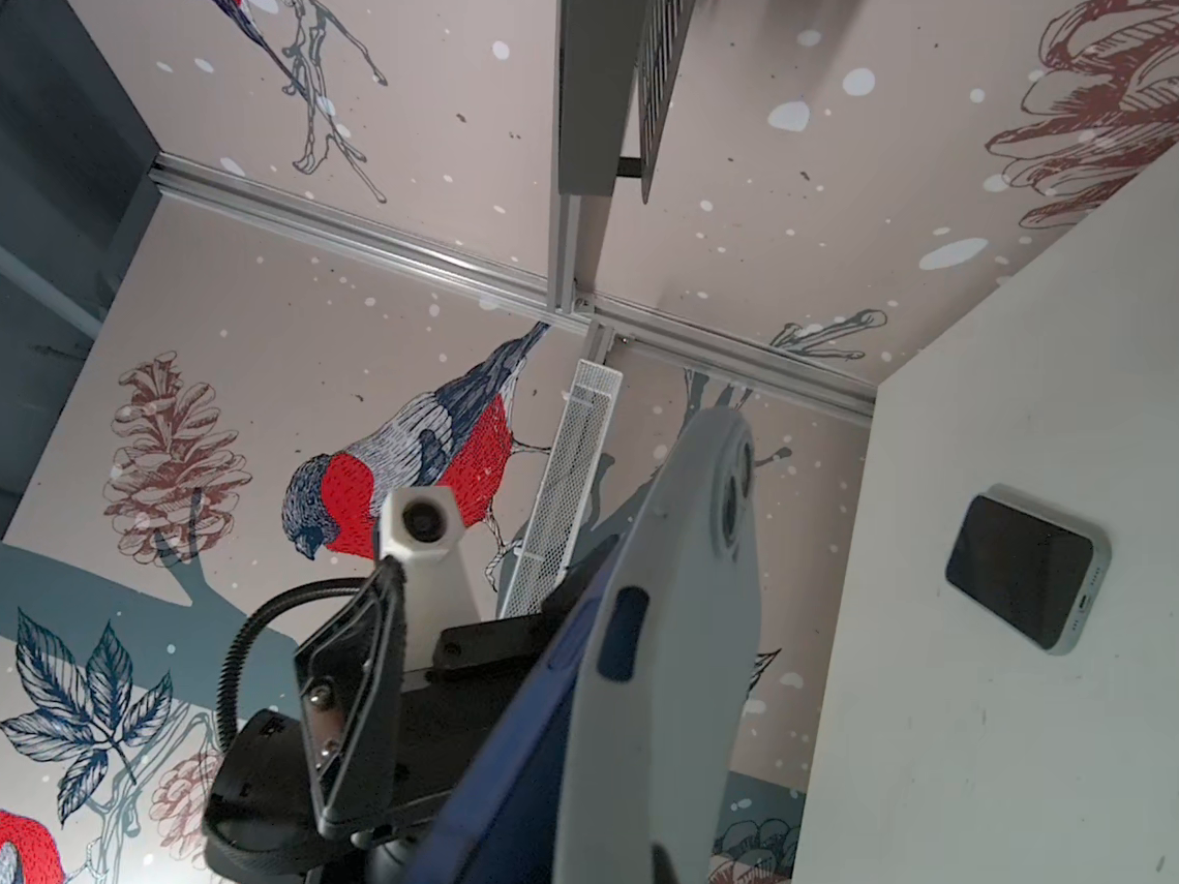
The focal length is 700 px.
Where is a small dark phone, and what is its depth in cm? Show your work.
Location: (1023, 572)
Edge pixels: (1003, 621), (1050, 509)
Span in the image = sqrt((1050 - 1003)**2 + (621 - 509)**2) = 121 px
Real span ~ 7.8 cm
Depth = focal length * real span / span in the image = 700 * 7.8 / 121 = 45.1 cm
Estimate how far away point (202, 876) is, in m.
0.74
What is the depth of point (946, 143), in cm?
54.4
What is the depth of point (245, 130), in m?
0.79
